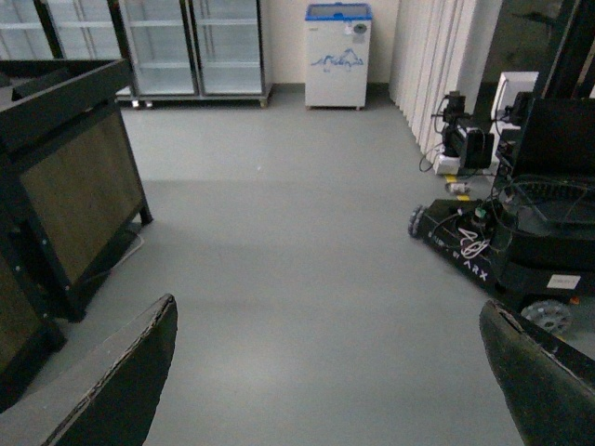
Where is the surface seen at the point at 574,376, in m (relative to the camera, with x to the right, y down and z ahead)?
(0.053, 0.029, 0.070)

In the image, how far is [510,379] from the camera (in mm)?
87

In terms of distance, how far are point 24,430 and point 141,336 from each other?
2.5 cm

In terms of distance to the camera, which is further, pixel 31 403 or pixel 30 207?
pixel 30 207

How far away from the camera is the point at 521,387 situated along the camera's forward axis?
0.08 m

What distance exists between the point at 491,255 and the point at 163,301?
120.3 cm

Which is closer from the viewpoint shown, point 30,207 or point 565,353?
point 565,353

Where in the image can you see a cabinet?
(75, 186)

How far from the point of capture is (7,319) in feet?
2.95

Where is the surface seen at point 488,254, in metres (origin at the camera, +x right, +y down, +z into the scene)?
(0.628, 0.088, 1.212)

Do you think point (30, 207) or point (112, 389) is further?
point (30, 207)

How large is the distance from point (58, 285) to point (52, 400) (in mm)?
1183

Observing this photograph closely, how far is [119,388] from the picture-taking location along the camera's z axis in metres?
0.07

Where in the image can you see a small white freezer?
[337, 51]

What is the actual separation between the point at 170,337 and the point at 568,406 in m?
0.09

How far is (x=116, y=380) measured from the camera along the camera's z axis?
0.07 meters

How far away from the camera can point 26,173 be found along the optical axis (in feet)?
3.08

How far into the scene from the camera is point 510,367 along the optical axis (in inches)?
3.41

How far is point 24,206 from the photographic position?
926 mm
